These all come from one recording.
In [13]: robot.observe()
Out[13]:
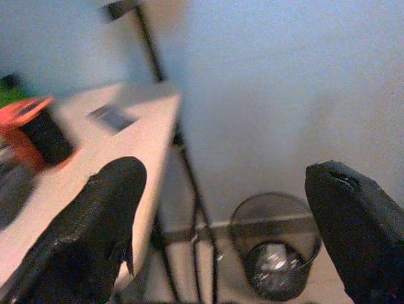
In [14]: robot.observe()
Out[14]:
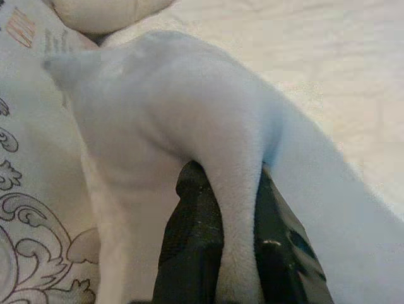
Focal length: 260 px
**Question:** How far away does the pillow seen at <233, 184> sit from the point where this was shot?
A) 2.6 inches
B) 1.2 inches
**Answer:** A) 2.6 inches

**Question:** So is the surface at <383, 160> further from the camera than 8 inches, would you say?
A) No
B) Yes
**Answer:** B) Yes

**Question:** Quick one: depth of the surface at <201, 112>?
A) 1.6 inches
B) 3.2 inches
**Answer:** B) 3.2 inches

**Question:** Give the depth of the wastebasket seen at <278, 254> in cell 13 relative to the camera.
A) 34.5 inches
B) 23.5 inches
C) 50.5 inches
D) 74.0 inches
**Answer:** A) 34.5 inches

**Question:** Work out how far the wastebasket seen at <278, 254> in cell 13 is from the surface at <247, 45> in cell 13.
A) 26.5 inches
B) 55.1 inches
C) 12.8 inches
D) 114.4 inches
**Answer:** A) 26.5 inches

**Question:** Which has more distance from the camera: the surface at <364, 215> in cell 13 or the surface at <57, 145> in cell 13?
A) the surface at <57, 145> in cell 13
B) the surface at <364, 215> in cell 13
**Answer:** A) the surface at <57, 145> in cell 13

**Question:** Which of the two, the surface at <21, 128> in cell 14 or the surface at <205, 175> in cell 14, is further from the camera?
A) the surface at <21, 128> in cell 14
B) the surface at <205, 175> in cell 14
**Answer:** A) the surface at <21, 128> in cell 14

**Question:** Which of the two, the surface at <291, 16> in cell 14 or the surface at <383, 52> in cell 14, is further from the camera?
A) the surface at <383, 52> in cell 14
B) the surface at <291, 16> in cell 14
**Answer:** B) the surface at <291, 16> in cell 14

